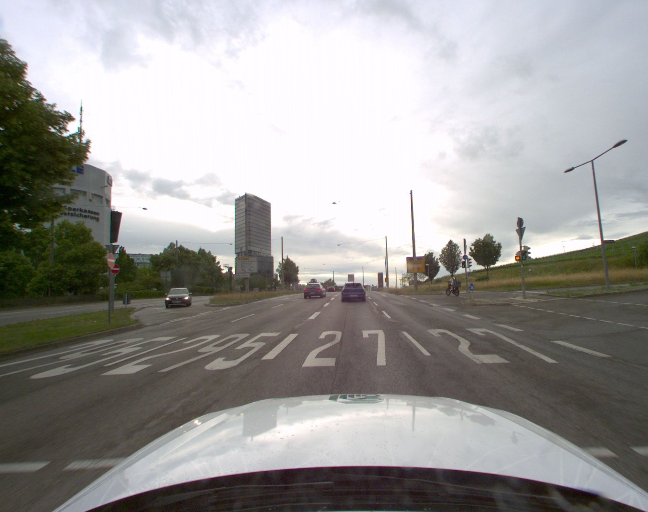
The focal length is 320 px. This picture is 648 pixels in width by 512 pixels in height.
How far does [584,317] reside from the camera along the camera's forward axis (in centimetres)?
997

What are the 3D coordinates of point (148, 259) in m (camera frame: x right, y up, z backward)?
(-34.40, -0.91, -66.10)

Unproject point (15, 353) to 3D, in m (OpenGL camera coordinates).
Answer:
(-7.47, -2.38, -8.26)

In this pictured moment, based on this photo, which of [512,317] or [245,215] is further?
[245,215]

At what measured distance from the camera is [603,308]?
455 inches

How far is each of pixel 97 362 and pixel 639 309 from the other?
1684 cm

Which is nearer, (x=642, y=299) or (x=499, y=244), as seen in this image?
(x=642, y=299)

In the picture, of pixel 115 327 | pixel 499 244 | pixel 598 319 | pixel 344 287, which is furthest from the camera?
pixel 499 244

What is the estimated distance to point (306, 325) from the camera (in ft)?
35.1

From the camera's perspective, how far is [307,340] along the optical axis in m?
7.96

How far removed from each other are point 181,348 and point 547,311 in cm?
1307

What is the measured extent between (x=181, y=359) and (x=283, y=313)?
28.6 ft

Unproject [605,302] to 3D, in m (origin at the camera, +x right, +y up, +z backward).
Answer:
(12.73, -2.05, -13.10)

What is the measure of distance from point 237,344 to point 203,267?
77829 mm

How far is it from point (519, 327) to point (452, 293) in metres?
17.8

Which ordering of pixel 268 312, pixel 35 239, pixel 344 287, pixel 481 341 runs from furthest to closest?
pixel 344 287, pixel 268 312, pixel 35 239, pixel 481 341

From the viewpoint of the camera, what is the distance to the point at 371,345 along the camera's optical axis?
722 centimetres

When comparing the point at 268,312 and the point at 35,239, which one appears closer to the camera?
the point at 35,239

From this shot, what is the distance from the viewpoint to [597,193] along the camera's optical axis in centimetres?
1809

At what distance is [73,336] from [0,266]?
2772mm

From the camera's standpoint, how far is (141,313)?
20824mm

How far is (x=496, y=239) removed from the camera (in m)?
34.5

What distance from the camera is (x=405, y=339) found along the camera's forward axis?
7.65 metres
